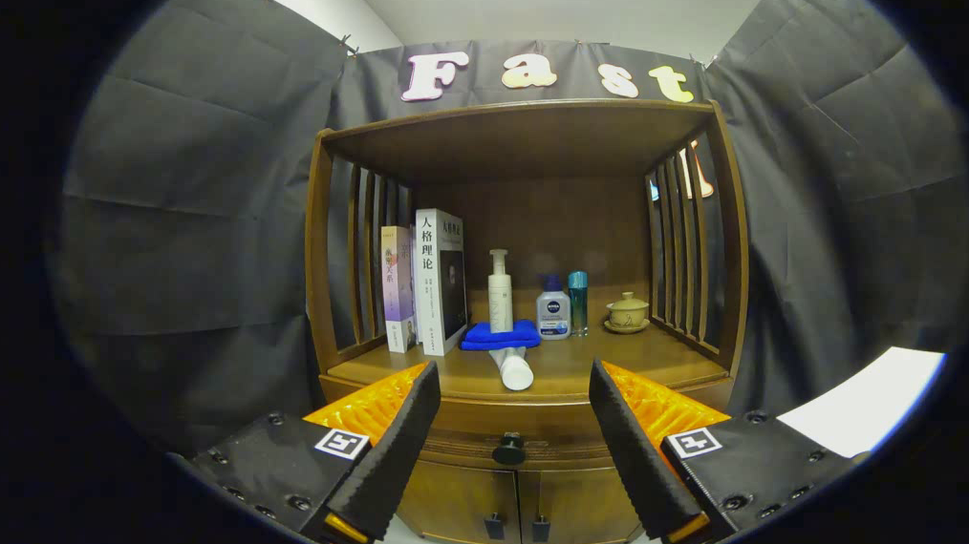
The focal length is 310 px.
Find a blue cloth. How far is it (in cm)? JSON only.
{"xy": [481, 341], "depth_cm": 50.0}
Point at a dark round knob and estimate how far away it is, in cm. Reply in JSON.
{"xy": [510, 455], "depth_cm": 27.3}
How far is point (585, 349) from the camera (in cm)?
48.2
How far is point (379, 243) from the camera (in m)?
0.52
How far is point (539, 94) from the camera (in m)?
1.22
